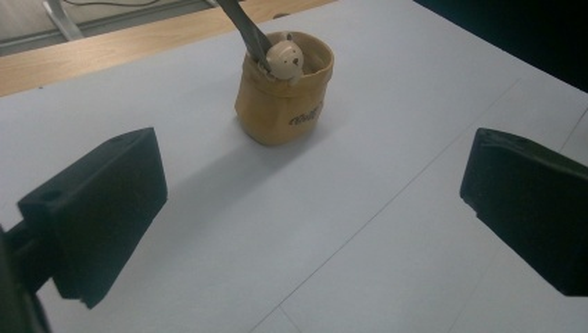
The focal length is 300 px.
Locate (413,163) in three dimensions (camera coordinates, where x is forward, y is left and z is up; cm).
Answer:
(30.9, -12.3, 0.4)

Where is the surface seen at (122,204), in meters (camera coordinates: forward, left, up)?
(0.069, 0.039, -0.009)

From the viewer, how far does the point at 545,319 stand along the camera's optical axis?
22.9 cm

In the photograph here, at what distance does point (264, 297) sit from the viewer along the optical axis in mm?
206

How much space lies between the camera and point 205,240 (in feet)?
0.734

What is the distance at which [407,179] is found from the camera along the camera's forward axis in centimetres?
29.3

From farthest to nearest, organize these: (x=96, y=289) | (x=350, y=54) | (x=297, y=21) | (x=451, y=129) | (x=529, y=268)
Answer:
(x=297, y=21), (x=350, y=54), (x=451, y=129), (x=529, y=268), (x=96, y=289)

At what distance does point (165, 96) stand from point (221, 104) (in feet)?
0.185

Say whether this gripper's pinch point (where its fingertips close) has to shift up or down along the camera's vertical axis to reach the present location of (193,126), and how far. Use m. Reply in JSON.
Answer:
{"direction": "up", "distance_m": 0.034}

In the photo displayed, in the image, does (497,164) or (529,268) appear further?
(529,268)

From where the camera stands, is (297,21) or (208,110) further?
(297,21)

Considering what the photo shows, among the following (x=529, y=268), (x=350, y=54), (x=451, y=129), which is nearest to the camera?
(x=529, y=268)

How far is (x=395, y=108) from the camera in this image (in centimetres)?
35.8

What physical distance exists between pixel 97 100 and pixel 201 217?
167 mm

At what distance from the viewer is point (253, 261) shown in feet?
0.723

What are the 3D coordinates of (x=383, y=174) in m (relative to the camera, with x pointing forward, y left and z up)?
(0.292, -0.087, -0.007)

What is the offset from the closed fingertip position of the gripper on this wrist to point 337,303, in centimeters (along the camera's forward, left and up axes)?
(10.4, -2.6, -10.1)

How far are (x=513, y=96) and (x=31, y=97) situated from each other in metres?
0.573

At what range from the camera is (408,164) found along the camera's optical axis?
0.306 m

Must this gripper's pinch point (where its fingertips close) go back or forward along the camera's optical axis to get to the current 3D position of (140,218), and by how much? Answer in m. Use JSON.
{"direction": "back", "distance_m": 0.032}

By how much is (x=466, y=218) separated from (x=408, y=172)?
0.066 m

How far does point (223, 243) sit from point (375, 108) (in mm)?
231

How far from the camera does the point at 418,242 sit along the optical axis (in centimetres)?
25.3

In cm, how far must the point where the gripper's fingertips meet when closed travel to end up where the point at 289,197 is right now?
15.5

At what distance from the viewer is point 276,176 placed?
27.0 cm

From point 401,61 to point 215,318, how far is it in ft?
1.296

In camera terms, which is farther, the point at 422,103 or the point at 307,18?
the point at 307,18
